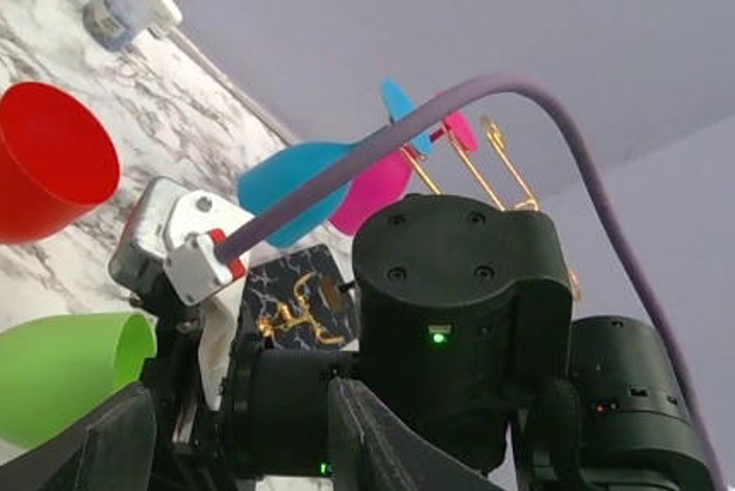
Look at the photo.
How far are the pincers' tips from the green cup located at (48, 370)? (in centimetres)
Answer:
21.9
